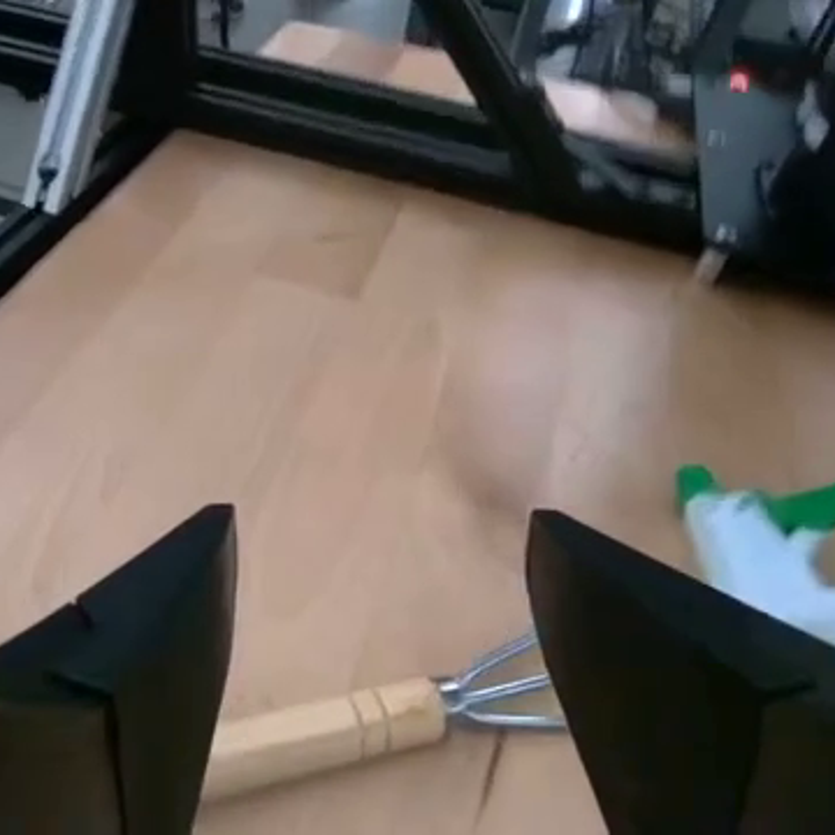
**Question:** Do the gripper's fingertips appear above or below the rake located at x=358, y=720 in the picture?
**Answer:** Above.

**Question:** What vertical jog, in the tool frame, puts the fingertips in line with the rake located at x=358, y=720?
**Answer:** Down 3.4 inches.

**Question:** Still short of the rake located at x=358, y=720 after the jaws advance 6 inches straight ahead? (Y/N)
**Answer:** N.

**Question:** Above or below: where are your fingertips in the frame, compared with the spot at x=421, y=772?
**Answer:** Above.

